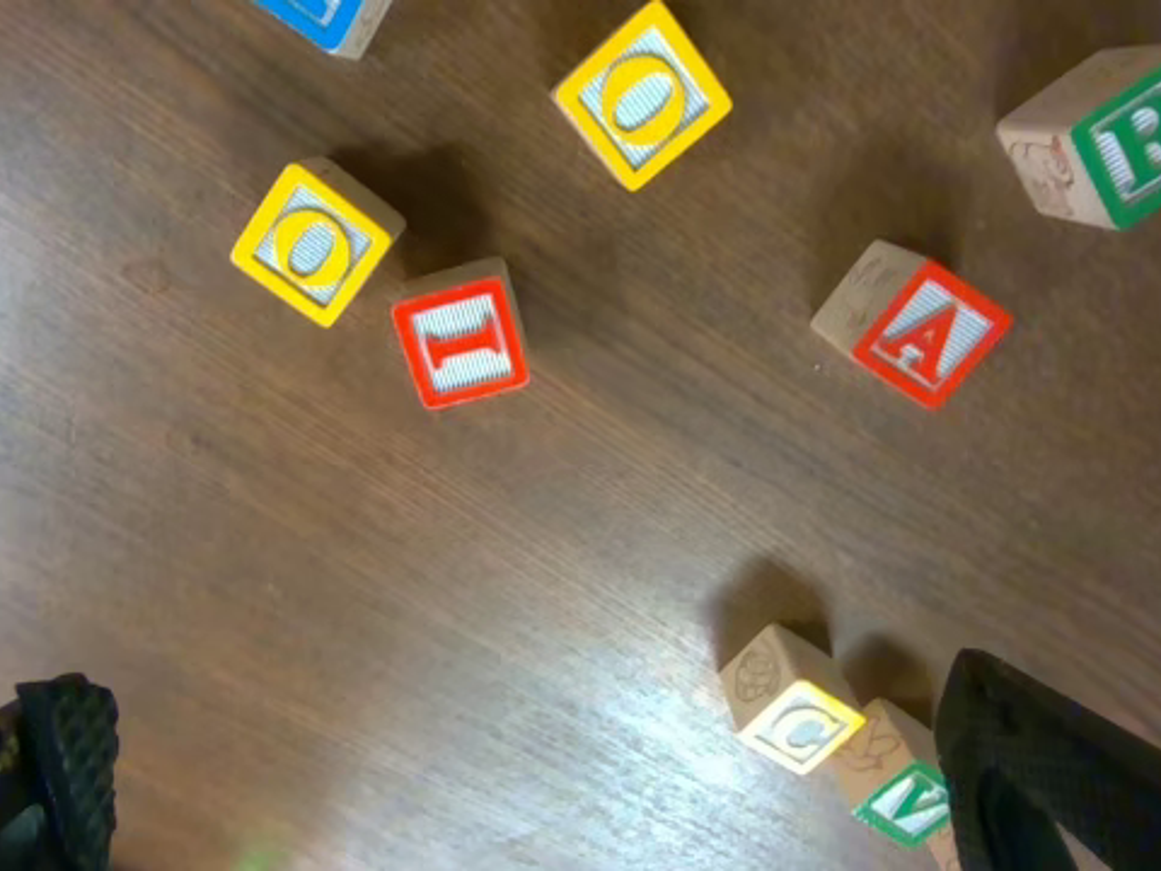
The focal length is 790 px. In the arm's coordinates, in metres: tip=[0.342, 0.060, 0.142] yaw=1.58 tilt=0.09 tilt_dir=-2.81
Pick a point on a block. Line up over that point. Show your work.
Block: pixel (1125, 131)
Going straight down, the gripper lands at: (512, 396)
Gap right in the image ≈ 0.140 m
Gap up in the image ≈ 0.068 m
Image right, in the arm's axes = (cos(yaw), sin(yaw)) = (cos(1.58), sin(1.58)) = (-0.009, 1.000)
Image up, in the arm's axes = (-sin(yaw), cos(yaw)) = (-1.000, -0.009)
Move = gap right × image right + gap up × image up = 0.140 × (-0.009, 1.000) + 0.068 × (-1.000, -0.009) = (-0.069, 0.139) m
Target = tip + move = (0.342, 0.060) + (-0.069, 0.139) = (0.273, 0.199) m
Distance to move = √((-0.069)² + 0.139²) = 0.155 m
Lined up before the move (within 0.02 m)? 0.155 ≥ 0.02, so no
